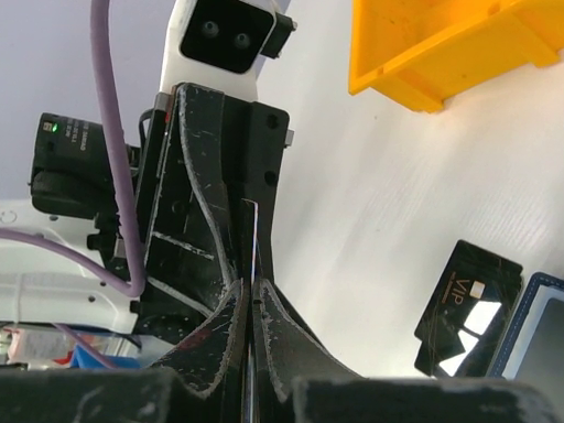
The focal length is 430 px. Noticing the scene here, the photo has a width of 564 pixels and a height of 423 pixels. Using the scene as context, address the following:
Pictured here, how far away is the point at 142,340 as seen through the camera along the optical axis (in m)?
0.788

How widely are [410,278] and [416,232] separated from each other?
0.127 feet

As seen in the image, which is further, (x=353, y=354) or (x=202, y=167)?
(x=353, y=354)

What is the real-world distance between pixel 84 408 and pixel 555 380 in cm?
28.6

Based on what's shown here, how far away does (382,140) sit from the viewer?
0.429 meters

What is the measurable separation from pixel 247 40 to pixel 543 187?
218 mm

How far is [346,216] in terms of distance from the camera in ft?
1.459

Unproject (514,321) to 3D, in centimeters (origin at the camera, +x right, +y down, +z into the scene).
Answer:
(14.6, 6.9, 27.2)

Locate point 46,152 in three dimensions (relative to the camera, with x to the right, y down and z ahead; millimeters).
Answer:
(-150, -38, 269)

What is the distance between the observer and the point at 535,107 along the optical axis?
12.42 inches

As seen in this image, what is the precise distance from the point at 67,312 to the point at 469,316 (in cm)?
36.6

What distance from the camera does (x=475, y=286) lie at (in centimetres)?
31.4

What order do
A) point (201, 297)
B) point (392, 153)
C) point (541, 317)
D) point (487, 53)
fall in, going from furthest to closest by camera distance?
point (392, 153), point (487, 53), point (541, 317), point (201, 297)

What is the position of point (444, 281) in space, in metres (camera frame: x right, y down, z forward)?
(0.125, 0.054, 0.335)

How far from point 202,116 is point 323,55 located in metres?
0.385

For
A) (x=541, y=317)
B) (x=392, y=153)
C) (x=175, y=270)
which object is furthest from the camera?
(x=392, y=153)

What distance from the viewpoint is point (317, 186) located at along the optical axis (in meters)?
0.495

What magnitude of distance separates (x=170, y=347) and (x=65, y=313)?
29.7cm

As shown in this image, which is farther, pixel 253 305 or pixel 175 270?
pixel 175 270

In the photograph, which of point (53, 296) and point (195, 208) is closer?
point (195, 208)

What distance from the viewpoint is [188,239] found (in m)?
0.206

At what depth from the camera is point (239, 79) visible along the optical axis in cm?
24.3

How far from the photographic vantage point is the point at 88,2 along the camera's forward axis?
601mm
